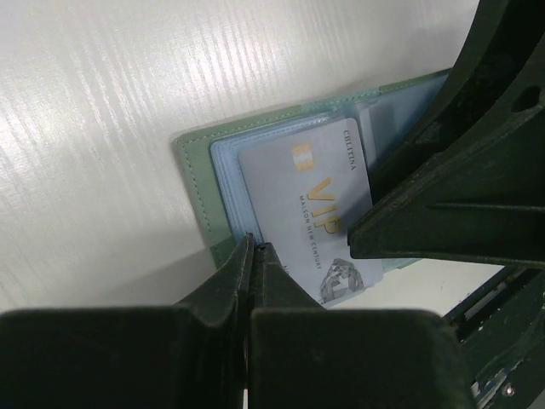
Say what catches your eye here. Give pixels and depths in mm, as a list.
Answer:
- silvery-white credit card (311,214): 154 mm

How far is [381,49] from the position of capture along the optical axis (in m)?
0.177

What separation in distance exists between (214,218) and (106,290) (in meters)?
0.051

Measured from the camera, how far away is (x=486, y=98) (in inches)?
5.54

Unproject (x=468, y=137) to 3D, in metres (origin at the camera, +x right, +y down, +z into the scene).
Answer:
(0.070, -0.026, 0.120)

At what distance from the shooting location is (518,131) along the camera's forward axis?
11.1cm

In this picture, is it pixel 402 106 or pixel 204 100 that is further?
pixel 402 106

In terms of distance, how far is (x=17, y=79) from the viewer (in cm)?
11.1

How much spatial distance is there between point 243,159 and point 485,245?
10.5cm

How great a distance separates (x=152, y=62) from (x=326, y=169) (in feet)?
0.277

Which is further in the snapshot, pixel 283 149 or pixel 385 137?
pixel 385 137

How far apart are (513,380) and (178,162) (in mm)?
336

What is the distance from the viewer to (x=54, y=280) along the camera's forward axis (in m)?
0.123

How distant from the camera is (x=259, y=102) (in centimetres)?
15.0

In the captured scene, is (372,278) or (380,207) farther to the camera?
(372,278)

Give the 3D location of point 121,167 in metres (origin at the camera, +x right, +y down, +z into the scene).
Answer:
(-0.059, -0.016, 0.129)

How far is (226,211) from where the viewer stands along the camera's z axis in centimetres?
14.6

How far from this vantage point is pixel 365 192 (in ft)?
0.520
